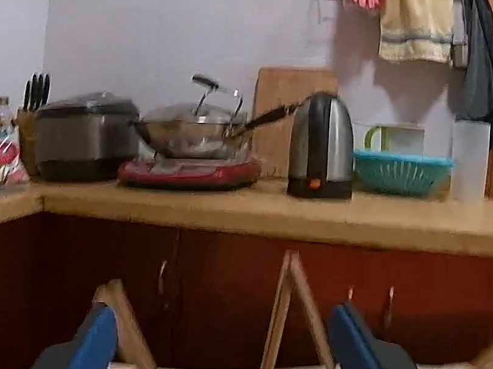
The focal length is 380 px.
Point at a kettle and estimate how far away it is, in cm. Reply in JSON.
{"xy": [321, 149], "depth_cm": 74.4}
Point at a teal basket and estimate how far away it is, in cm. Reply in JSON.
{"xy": [392, 174], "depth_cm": 84.6}
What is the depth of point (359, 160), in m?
0.891
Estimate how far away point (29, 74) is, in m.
1.340
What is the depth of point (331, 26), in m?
1.063
